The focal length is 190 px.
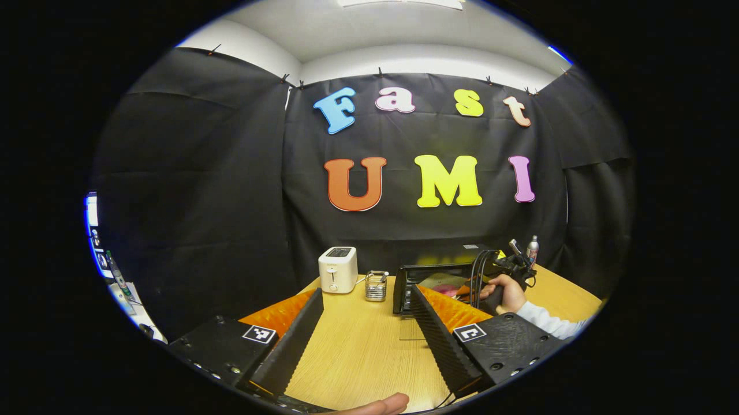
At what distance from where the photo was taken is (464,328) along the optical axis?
0.212ft

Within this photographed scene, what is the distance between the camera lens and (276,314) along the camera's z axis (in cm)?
8.9

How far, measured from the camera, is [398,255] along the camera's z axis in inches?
31.86

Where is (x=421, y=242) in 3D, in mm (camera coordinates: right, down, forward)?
(245, 159, 788)

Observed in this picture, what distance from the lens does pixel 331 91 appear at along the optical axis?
0.878 metres

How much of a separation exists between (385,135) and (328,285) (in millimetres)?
813

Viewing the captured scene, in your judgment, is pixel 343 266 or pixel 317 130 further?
pixel 317 130

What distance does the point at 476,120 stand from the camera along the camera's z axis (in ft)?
2.565

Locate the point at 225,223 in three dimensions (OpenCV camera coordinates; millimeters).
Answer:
(-555, 55, 568)

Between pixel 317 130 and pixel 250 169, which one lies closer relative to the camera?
pixel 250 169

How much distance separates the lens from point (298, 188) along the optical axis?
867 millimetres

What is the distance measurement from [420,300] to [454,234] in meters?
0.750

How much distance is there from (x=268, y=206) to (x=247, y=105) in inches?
22.62

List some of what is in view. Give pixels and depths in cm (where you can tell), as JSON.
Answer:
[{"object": "small metal rack", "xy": [376, 285], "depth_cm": 56.8}, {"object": "oven", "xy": [439, 276], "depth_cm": 41.9}, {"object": "bottle", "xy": [532, 248]}, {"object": "white toaster", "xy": [338, 269], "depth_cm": 57.8}]

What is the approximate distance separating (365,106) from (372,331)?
3.667ft

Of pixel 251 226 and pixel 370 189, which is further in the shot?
pixel 370 189

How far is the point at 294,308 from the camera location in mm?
101

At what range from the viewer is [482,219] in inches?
29.46
